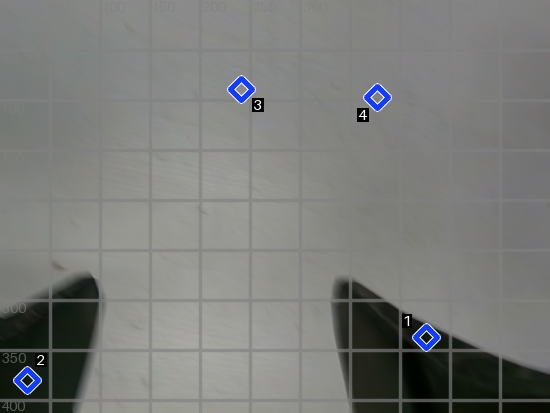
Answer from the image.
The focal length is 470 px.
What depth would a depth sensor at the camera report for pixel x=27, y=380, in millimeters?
95 mm
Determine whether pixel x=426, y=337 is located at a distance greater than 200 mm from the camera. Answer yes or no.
no
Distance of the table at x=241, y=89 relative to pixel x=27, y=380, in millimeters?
284 mm
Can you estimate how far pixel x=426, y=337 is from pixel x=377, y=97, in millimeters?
327 mm
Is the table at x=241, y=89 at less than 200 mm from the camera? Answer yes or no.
no
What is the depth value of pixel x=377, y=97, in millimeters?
397 mm
